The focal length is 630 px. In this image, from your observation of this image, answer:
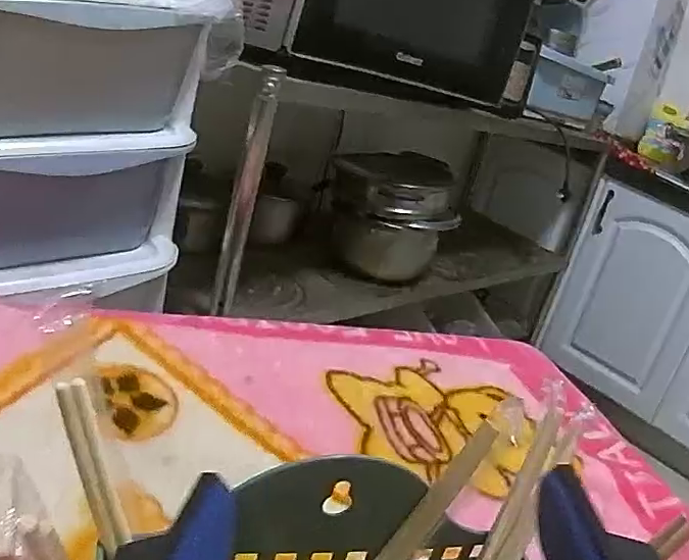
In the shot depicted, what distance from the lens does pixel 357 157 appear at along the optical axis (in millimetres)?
1196

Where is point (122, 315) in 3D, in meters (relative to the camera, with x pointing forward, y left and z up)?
(0.573, 0.211, -0.031)

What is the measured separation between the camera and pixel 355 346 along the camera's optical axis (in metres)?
0.631

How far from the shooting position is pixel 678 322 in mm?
1532

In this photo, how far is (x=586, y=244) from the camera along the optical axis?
5.524 ft

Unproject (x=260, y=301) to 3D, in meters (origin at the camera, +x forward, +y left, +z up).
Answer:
(0.987, 0.132, -0.033)

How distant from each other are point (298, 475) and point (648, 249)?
1596 millimetres

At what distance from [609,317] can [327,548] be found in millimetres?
1626

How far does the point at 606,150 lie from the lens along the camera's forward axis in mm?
1546

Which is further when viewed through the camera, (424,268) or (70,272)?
(424,268)

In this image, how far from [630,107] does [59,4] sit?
183.4cm

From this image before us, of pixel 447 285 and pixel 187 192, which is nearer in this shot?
pixel 187 192

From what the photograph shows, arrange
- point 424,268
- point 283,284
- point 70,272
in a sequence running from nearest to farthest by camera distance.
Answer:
point 70,272, point 283,284, point 424,268

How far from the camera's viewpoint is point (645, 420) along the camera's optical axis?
5.353 feet

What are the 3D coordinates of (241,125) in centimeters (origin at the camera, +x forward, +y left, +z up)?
(121.7, 20.5, 30.7)

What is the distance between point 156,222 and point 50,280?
17.9 cm

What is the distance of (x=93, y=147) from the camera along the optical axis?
2.093ft

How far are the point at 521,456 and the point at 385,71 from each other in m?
0.563

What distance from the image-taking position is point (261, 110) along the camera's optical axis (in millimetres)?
749

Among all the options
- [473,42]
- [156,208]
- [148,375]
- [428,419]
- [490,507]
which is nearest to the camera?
[490,507]

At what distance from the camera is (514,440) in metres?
0.531

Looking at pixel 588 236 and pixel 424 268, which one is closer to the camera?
pixel 424 268

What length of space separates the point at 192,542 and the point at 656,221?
1.688 meters
